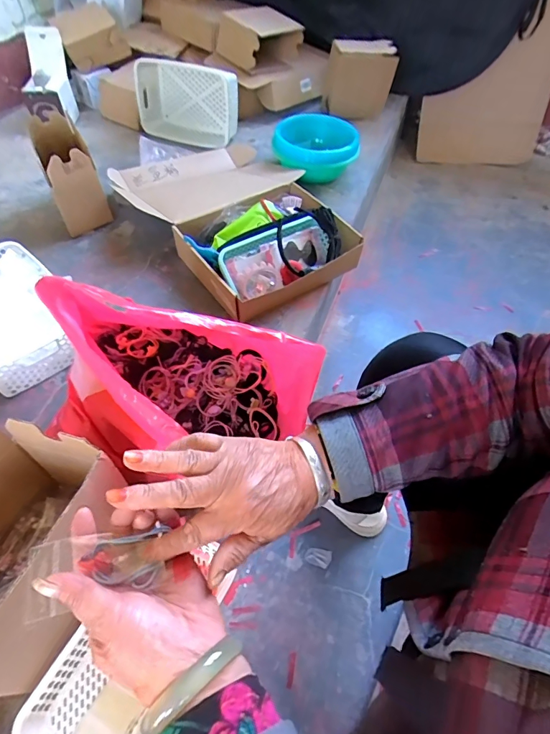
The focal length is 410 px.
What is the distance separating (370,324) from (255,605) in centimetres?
71.4

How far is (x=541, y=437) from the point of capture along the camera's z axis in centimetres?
31.8

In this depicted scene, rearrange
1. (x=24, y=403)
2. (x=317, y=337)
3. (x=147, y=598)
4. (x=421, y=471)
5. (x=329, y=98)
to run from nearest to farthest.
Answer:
(x=147, y=598) < (x=421, y=471) < (x=24, y=403) < (x=317, y=337) < (x=329, y=98)

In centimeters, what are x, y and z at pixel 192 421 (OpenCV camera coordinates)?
(-12.2, 8.1, 60.8)

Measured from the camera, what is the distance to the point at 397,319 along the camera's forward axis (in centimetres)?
111.6

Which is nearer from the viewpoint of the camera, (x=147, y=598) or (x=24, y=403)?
(x=147, y=598)

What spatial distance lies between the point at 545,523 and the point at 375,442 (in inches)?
4.78

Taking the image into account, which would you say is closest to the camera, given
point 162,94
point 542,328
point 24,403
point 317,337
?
point 24,403

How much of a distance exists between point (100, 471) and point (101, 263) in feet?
2.139

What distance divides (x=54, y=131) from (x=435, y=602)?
3.869 ft

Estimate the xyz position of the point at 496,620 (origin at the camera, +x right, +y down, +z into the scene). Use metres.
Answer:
(0.120, 0.137, 0.222)

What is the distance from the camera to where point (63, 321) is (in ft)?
1.457

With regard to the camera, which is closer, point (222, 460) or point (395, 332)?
point (222, 460)

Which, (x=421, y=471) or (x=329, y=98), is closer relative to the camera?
(x=421, y=471)

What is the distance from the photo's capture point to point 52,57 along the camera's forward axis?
134.0 cm

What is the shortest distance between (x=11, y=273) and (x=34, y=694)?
2.188ft

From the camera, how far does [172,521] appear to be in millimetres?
321

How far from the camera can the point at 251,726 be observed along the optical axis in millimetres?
243

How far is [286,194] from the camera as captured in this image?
1015 millimetres

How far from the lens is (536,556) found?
236mm

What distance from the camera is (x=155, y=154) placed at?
1.204 meters

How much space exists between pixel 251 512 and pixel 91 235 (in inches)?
36.92

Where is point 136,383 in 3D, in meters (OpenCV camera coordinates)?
(-0.209, 0.024, 0.616)
